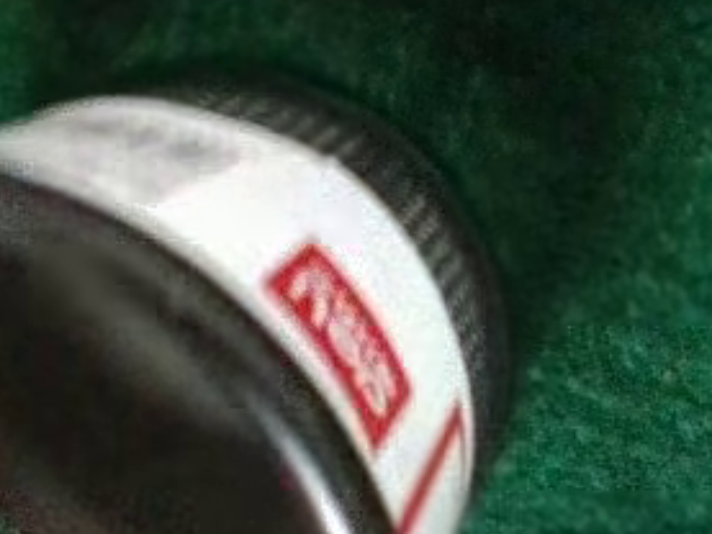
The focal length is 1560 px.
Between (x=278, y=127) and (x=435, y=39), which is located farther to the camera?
(x=435, y=39)

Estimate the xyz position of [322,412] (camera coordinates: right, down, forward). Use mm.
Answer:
(-3, 12, 130)

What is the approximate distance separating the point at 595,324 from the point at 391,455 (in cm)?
7.5

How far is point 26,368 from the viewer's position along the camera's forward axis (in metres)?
0.234

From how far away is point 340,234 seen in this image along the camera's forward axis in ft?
0.572

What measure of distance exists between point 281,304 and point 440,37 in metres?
0.080

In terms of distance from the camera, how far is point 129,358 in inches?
9.16

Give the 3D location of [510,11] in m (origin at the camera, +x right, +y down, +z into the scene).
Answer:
(0.021, -0.035, 0.215)

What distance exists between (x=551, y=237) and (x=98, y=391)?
0.230 ft

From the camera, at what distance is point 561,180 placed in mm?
219

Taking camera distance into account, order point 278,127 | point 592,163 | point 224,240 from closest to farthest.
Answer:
point 224,240, point 278,127, point 592,163

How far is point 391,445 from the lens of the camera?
0.511 feet

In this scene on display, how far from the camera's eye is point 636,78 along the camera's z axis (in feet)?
0.700

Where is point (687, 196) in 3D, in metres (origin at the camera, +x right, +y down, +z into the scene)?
(0.046, -0.010, 0.215)

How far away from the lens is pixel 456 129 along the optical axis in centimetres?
22.0

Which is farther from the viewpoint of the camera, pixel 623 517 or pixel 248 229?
pixel 623 517

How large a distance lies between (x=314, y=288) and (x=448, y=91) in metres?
0.069

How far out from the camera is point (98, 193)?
0.148 metres

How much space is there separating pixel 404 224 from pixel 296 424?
0.227 feet

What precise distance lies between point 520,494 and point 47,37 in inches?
3.73

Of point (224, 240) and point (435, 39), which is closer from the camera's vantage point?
point (224, 240)

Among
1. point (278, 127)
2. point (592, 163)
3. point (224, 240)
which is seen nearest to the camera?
point (224, 240)

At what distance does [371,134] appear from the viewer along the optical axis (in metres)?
0.213
